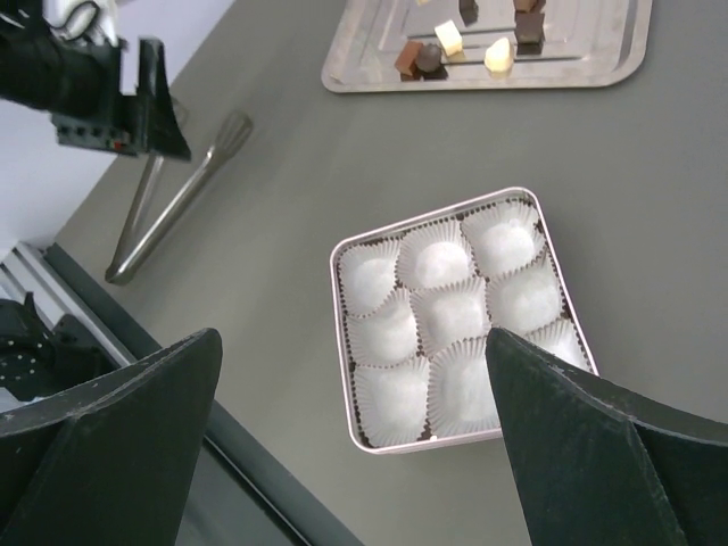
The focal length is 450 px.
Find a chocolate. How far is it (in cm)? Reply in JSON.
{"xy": [405, 65], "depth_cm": 49.9}
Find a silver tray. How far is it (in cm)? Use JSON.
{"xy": [595, 44], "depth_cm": 44.0}
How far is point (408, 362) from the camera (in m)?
0.364
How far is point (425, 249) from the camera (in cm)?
40.5
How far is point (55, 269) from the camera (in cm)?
64.7
